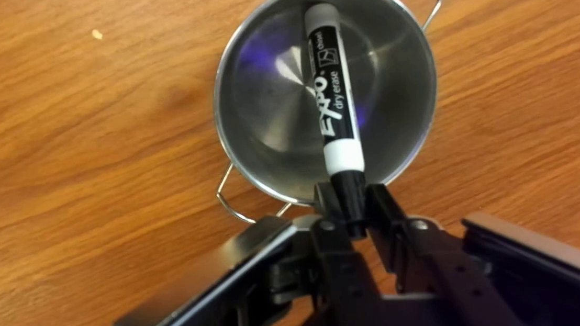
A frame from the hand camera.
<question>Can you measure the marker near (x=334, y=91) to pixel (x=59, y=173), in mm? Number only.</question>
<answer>168</answer>
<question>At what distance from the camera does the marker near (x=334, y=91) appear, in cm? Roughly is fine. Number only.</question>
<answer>17</answer>
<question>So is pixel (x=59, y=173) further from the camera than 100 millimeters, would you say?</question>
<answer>yes</answer>
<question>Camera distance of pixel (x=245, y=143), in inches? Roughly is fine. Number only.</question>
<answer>8</answer>
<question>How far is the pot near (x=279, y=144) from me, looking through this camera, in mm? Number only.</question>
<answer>228</answer>
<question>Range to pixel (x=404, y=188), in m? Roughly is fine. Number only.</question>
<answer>0.25</answer>
